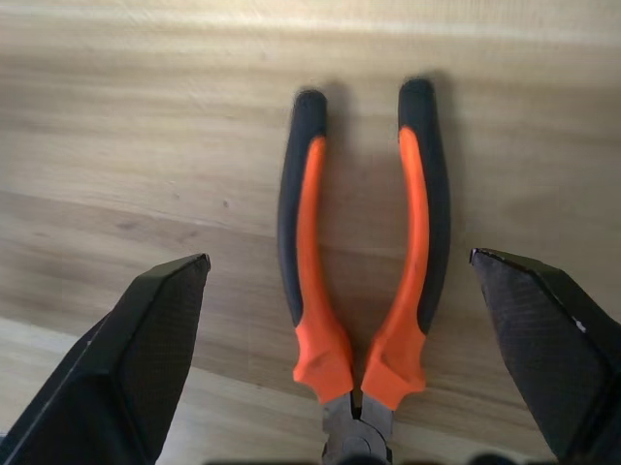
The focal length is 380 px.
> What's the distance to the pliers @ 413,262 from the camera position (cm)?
Somewhere near 12.1 cm.
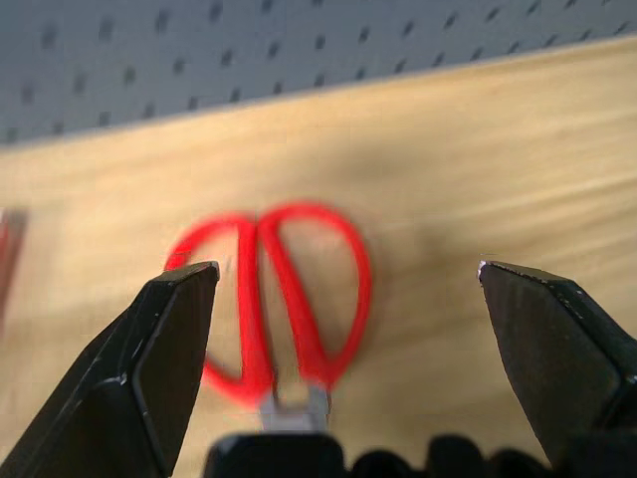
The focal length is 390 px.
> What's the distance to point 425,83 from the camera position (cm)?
Somewhere near 22.3 cm.
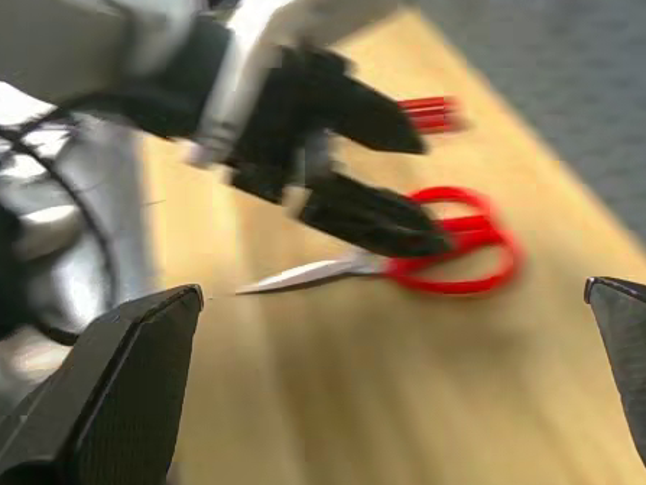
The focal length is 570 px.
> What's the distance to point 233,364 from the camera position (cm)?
Somewhere near 28.6 cm.
